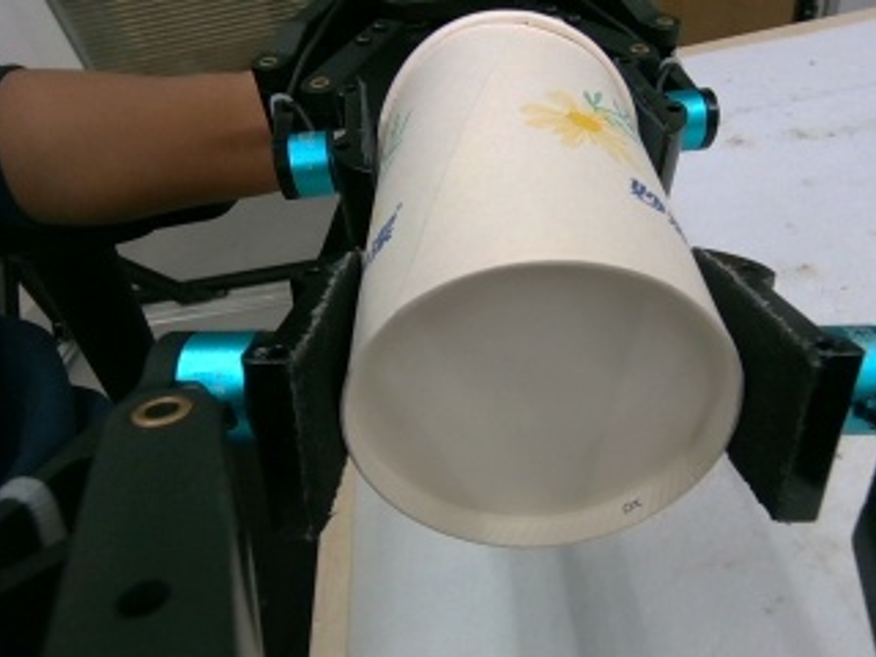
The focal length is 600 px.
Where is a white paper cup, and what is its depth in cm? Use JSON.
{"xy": [540, 401], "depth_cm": 7.8}
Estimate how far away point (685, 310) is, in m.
0.07
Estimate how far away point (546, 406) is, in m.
0.08
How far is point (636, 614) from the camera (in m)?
0.17
